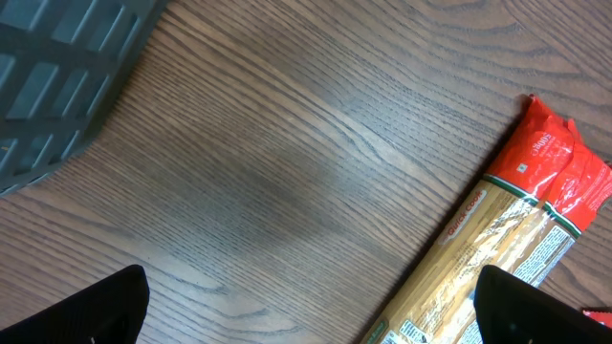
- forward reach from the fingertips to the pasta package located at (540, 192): 12 centimeters
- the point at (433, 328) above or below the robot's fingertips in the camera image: below
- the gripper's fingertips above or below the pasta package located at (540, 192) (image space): below
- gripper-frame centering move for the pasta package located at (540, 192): right: 17 centimeters, down: 4 centimeters
